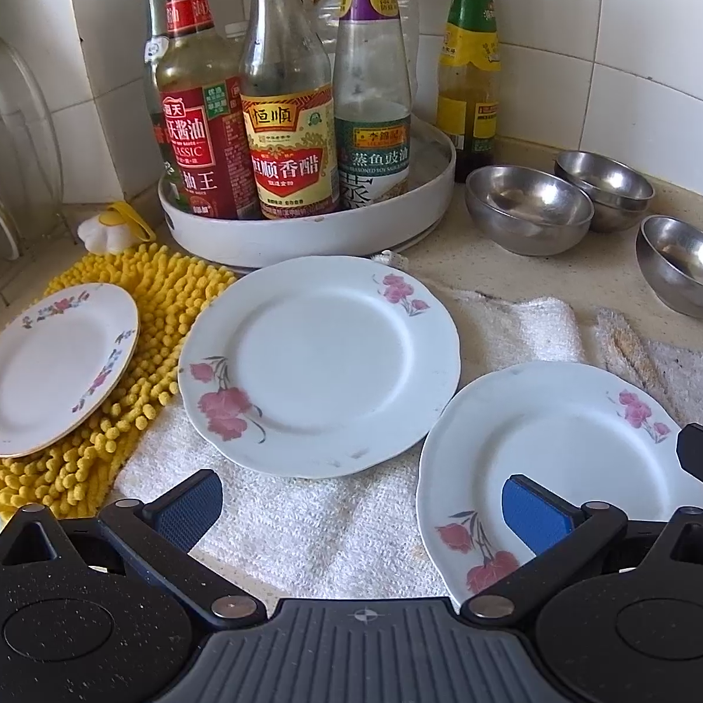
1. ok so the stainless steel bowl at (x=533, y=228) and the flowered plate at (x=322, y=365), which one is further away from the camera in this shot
The stainless steel bowl
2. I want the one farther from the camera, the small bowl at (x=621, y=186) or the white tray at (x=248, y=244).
The small bowl
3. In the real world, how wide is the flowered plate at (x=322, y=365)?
17.1cm
